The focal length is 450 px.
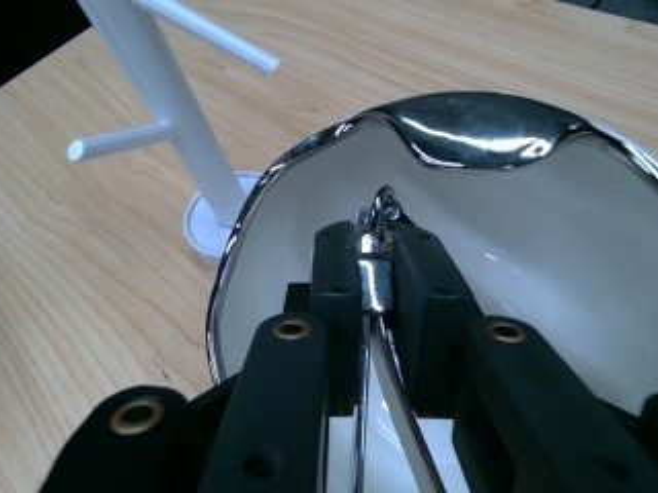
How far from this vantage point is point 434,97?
0.375 feet

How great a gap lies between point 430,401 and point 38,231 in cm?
29.6

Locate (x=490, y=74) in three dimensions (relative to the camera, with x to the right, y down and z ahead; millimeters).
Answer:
(104, -111, 286)

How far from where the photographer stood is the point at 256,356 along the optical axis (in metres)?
0.067

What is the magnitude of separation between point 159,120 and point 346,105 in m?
0.148

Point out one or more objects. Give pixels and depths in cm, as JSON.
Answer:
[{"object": "shiny bowl", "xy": [619, 268], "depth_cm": 12.1}]

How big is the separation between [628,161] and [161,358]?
0.686 ft

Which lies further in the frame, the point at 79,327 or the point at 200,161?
the point at 79,327

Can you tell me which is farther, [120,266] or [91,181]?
[91,181]

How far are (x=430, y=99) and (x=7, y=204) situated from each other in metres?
0.317

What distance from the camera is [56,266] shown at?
10.67 inches

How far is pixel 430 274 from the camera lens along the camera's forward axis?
0.085 meters

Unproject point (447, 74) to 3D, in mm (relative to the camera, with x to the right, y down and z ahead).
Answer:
(78, -114, 294)

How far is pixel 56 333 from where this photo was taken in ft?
0.802

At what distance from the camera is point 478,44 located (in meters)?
0.304

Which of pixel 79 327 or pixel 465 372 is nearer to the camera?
pixel 465 372

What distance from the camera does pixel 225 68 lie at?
34.6cm

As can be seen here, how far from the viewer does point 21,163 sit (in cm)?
33.2
